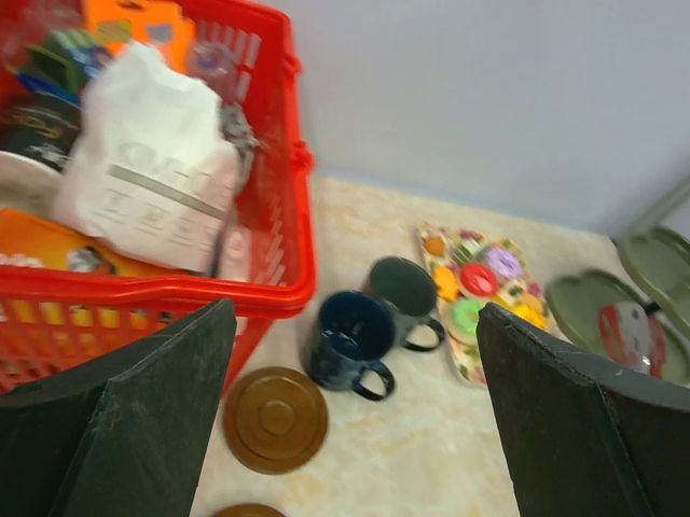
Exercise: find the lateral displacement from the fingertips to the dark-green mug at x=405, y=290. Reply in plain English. I need to move sideways to line up with the dark-green mug at x=405, y=290, and the move is 0.067m to the right.
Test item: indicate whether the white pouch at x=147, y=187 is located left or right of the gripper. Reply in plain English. To center on the white pouch at x=147, y=187, the arm must translate left.
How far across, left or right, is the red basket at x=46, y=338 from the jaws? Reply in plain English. Measured left/right from the fingertips, the red basket at x=46, y=338 sits 0.200m to the left.
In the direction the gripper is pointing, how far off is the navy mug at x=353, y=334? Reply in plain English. Measured along the approach axis, the fingertips are short of the navy mug at x=353, y=334 by 0.178m.
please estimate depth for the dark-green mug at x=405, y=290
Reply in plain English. In this image, the depth of the dark-green mug at x=405, y=290 is roughly 0.539m.
